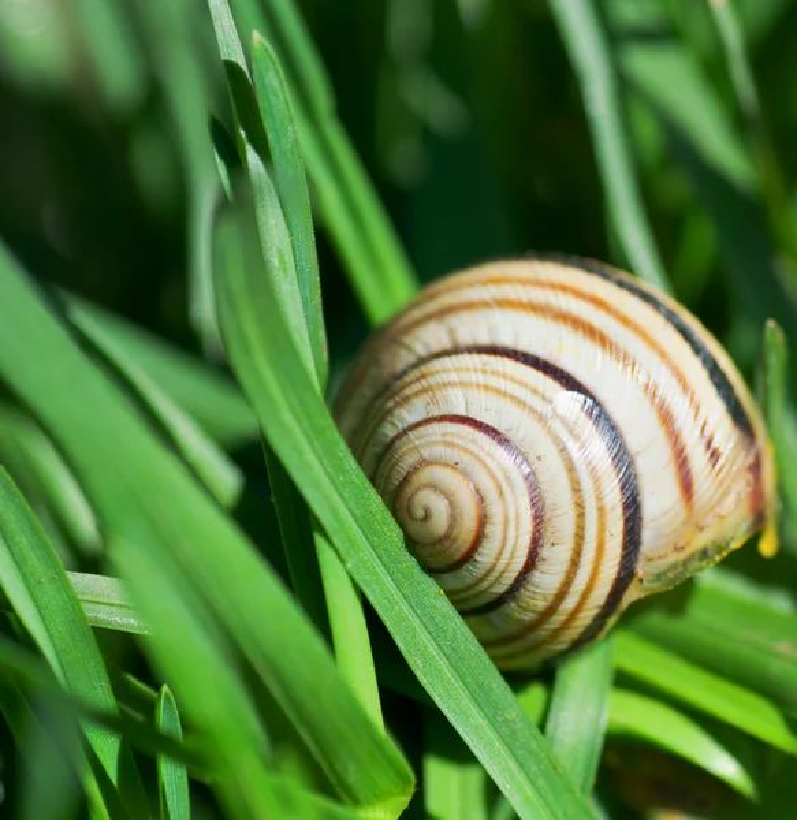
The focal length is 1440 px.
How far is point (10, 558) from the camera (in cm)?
5.8
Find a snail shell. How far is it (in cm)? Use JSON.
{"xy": [558, 447], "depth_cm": 6.2}
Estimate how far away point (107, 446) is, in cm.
4.9
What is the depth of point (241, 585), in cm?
5.1
